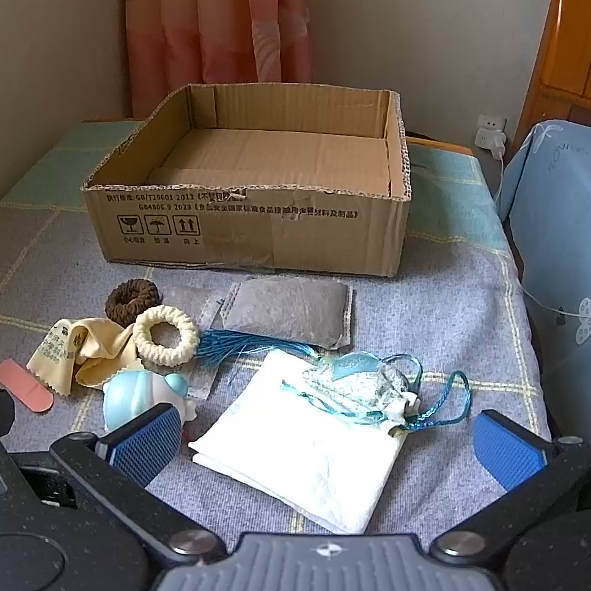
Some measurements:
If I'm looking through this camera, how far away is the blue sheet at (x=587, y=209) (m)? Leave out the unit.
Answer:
0.76
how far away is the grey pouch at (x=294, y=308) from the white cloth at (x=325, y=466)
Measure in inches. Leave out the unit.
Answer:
5
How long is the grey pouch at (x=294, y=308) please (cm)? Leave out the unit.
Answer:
9
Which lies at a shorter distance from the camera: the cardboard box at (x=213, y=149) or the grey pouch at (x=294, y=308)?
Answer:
grey pouch
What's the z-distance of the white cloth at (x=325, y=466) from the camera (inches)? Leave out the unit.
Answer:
10
